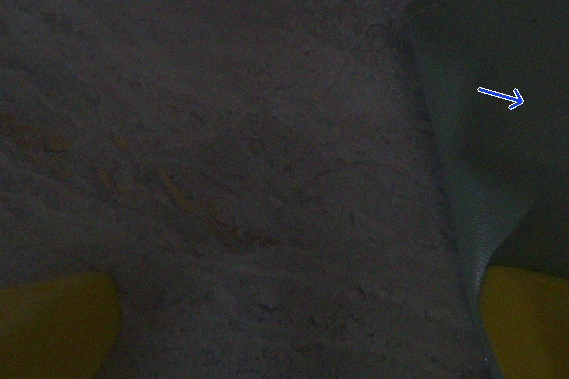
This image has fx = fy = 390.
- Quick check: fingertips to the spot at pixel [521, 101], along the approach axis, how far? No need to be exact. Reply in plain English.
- 11 mm more.
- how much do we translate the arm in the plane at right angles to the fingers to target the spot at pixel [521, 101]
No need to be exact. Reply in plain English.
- 49 mm right and 44 mm up, roughly.
